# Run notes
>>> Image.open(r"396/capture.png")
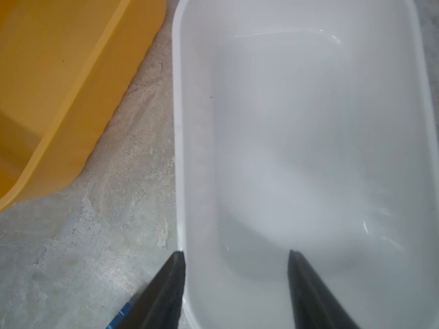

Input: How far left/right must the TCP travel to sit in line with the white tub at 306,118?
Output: 6.7 cm right
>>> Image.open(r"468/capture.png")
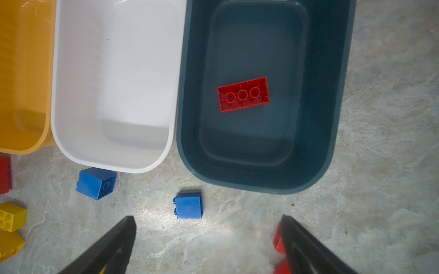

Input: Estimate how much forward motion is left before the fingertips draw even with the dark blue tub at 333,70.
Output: About 10.7 cm
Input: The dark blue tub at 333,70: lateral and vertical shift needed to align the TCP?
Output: 13.1 cm right and 7.3 cm up
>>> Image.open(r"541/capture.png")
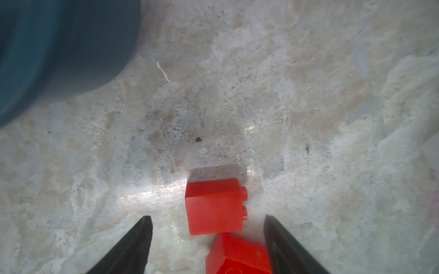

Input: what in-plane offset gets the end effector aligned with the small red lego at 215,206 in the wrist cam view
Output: 0.6 cm right and 0.1 cm up
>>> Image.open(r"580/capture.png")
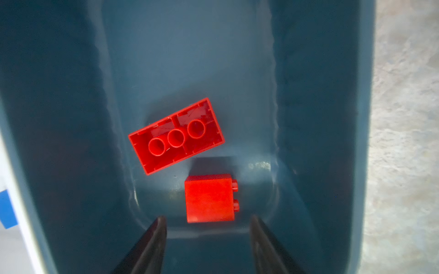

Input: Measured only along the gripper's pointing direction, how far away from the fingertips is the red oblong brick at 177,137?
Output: About 4.1 cm
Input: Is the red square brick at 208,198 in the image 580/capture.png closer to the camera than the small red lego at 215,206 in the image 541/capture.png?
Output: No
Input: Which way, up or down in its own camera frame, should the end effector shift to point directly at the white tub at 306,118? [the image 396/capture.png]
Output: Up
